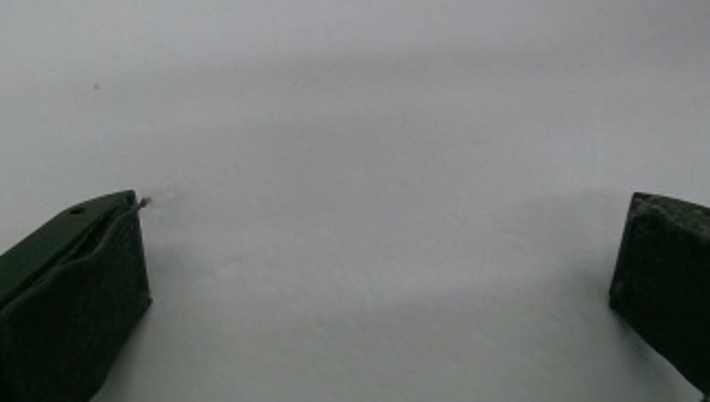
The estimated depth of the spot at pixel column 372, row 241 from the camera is 10.4 cm.
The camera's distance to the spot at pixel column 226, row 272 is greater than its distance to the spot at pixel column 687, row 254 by 3.2 cm.
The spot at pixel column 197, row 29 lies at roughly 12.8 cm from the camera.
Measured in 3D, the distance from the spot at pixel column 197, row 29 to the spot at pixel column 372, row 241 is 7.7 cm.
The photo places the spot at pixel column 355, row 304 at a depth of 9.8 cm.
